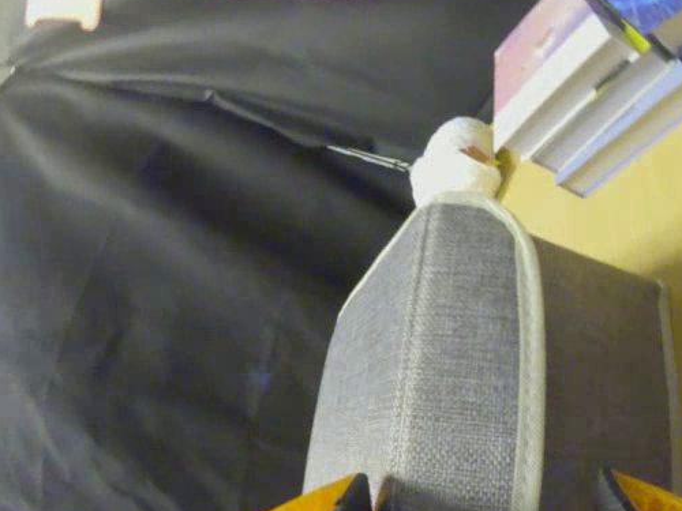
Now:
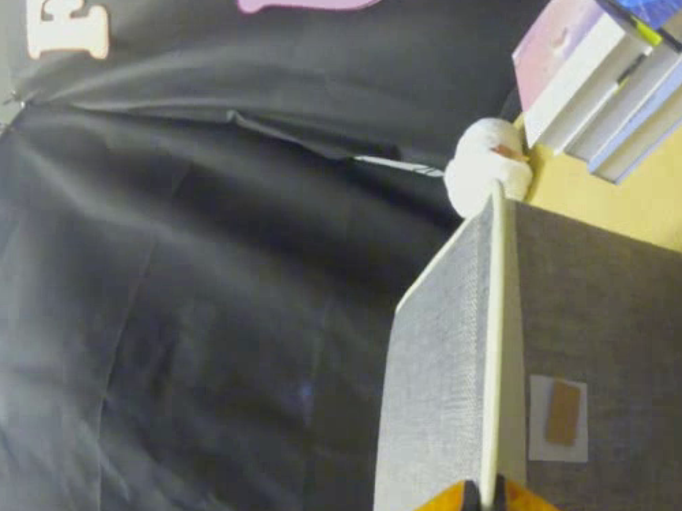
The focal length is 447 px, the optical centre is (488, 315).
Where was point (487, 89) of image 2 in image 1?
[467, 87]
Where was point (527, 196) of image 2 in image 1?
[492, 203]
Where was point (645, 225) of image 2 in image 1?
[606, 244]
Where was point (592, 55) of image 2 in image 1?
[572, 57]
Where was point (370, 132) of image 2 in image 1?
[344, 122]
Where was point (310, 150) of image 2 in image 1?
[283, 136]
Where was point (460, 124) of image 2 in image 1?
[434, 121]
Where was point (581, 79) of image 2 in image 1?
[558, 82]
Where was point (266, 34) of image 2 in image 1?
[253, 15]
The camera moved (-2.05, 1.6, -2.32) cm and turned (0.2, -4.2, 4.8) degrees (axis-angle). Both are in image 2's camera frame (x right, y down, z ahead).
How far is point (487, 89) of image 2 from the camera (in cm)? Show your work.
Same point in image 1: (467, 87)
Lens distortion: too large to triangulate
Estimated depth ≈ 76.5 cm
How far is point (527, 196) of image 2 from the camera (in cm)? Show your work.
Same point in image 1: (492, 203)
Lens distortion: too large to triangulate
Estimated depth ≈ 59.5 cm
